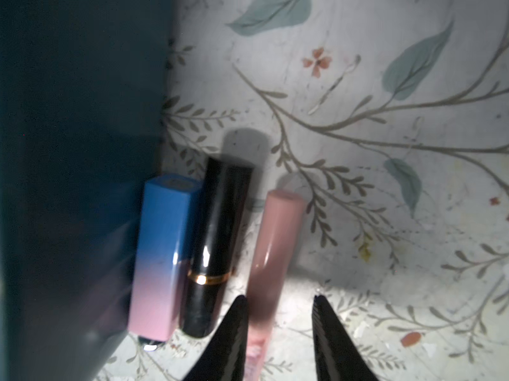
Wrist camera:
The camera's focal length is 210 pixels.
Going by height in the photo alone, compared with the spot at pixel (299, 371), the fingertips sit higher.
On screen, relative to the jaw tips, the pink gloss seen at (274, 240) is higher.
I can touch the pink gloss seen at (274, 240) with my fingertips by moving 0.2 inches to the left, 1.1 inches up and 0.3 inches forward.
